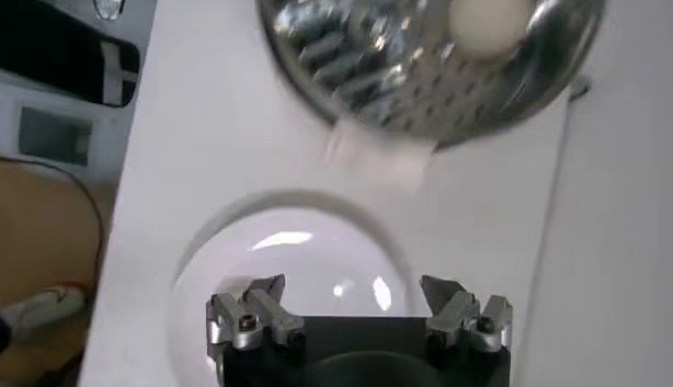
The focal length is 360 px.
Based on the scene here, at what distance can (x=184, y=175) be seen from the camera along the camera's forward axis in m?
0.47

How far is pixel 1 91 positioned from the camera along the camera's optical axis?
938mm

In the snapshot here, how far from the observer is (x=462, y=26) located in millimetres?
347

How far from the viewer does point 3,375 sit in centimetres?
104.4

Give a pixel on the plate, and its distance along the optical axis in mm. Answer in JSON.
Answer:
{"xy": [301, 269], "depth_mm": 482}

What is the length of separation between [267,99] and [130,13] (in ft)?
2.58

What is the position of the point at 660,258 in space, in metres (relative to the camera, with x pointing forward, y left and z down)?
(0.542, -0.495, 0.099)

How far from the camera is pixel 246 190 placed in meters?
0.47

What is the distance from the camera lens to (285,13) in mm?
347

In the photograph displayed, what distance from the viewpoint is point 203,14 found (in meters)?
0.47

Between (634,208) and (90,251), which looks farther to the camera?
(90,251)

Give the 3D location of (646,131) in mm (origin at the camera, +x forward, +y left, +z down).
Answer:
(538, -468, -94)

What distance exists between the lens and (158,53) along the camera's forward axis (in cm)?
46.4

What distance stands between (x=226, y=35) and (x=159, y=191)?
22.1 cm

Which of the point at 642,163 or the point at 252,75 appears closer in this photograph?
the point at 252,75

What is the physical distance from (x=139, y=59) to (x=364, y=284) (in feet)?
3.01

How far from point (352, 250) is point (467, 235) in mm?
169

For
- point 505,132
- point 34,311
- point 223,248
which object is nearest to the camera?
point 223,248

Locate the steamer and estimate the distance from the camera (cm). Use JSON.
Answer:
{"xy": [421, 61], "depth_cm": 37.0}
